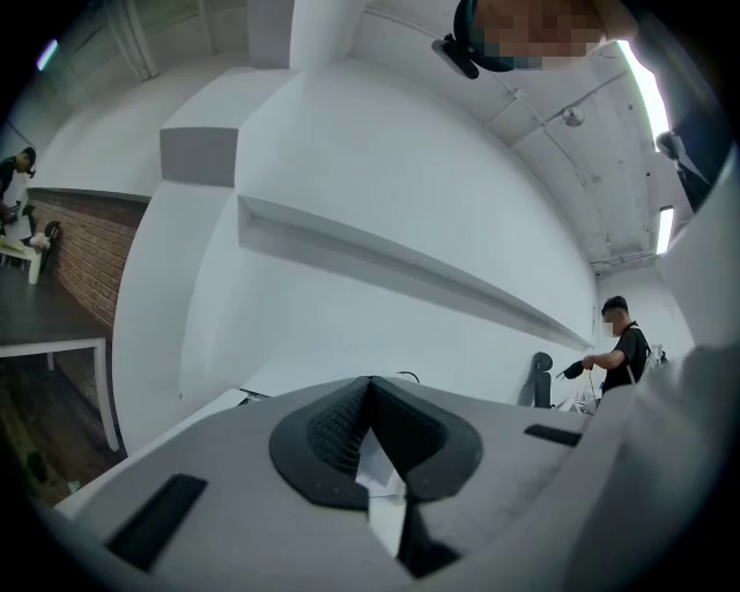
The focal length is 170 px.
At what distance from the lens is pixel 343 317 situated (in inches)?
28.15

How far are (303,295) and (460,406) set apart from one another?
686mm

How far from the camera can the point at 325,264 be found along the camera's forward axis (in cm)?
71.7

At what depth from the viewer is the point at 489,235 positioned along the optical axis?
0.790 m

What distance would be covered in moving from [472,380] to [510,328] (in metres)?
0.489

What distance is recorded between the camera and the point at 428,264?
75.9 centimetres

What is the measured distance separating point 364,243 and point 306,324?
0.405m

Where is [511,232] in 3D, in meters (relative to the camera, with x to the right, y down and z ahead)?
(0.867, -0.376, 0.869)

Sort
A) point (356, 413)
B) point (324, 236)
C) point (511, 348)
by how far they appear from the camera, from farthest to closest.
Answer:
point (511, 348) → point (324, 236) → point (356, 413)

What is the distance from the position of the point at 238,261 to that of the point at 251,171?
0.355m

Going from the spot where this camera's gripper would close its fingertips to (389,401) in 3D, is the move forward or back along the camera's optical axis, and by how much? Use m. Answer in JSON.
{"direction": "back", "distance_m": 0.022}

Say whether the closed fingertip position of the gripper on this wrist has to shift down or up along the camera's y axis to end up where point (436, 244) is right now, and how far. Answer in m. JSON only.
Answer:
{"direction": "up", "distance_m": 0.256}

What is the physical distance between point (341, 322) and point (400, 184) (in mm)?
627

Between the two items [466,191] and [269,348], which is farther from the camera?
[466,191]

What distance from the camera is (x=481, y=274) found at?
2.427 ft

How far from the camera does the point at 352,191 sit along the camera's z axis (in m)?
0.587

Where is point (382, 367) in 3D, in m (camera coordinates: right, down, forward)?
(0.052, 0.323, 0.734)

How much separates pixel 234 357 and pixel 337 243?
25.21 inches

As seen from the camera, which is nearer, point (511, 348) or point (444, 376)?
point (444, 376)

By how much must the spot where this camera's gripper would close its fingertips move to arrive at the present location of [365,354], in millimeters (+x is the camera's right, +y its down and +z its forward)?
(-27, 205, 612)

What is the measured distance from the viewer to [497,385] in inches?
36.79

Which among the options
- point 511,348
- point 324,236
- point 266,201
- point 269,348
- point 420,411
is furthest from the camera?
point 511,348

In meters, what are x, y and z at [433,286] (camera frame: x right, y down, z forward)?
(0.319, -0.040, 0.859)

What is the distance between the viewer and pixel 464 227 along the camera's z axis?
0.735 meters

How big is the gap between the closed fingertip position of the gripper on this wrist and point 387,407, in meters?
0.024

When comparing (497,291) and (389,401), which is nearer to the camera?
(389,401)

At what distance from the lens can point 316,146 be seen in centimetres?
56.0
